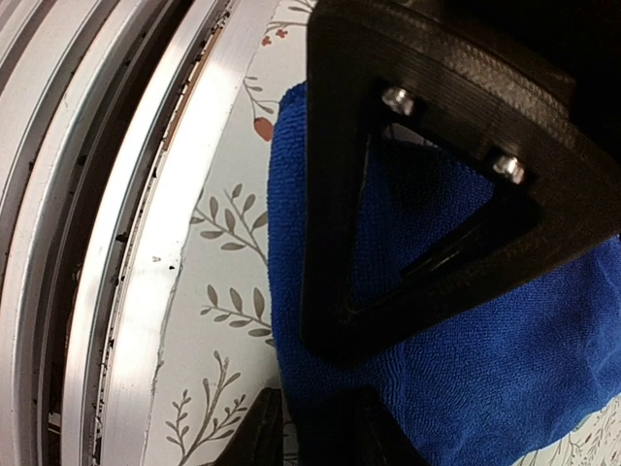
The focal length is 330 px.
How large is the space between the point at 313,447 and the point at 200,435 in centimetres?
3.6

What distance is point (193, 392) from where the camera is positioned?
8.9 centimetres

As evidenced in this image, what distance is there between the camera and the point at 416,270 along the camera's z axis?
3.15 inches

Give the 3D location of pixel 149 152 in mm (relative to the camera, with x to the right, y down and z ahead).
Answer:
(-57, -27, 105)

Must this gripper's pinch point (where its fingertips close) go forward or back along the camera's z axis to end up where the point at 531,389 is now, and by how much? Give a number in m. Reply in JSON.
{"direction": "forward", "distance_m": 0.024}

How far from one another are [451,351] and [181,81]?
0.14 meters

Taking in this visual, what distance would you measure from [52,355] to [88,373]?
0.02 m

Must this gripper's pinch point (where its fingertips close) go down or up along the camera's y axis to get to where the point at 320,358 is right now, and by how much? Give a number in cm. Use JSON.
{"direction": "up", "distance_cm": 1.8}

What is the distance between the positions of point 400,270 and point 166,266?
0.223 feet

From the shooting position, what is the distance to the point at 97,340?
0.10m

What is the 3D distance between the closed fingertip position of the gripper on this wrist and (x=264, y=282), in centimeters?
4.0

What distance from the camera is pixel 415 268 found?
0.08 metres

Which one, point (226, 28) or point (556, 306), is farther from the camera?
point (556, 306)

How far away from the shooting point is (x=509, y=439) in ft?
0.38

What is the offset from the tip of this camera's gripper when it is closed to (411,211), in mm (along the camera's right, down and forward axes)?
(30, -58, 8)

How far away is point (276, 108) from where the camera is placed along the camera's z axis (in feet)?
0.33

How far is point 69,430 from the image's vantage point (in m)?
0.09

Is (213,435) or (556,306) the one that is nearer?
(213,435)

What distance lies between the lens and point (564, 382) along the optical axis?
0.12 meters

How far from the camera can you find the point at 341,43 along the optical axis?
4.6 centimetres

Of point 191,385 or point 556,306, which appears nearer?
point 191,385

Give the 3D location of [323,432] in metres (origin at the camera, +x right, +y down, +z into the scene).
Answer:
(0.003, 0.062, 0.088)

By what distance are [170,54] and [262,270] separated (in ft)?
0.29

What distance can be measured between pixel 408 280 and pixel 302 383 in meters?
0.04

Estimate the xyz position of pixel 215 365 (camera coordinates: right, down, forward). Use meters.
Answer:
(-0.029, 0.041, 0.092)
